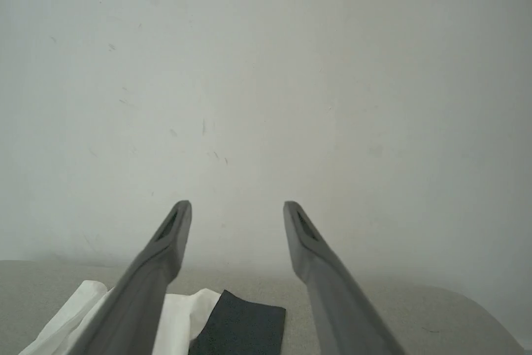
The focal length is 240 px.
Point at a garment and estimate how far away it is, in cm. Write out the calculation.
Position in the image: (230, 320)
Edge pixels: (206, 322), (284, 322)
Size in the image = 284 − 206 = 78 px
Actual size ≈ 10.9 cm
Distance from the camera = focal length × actual size ÷ size in the image = 240 × 10.9 ÷ 78 = 33.5 cm
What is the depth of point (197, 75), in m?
0.400
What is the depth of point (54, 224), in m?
0.641
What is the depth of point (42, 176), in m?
0.573
